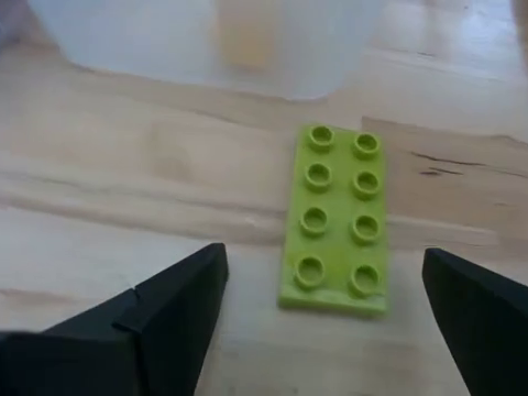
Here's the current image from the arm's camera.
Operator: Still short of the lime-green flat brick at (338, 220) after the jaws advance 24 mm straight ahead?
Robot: No
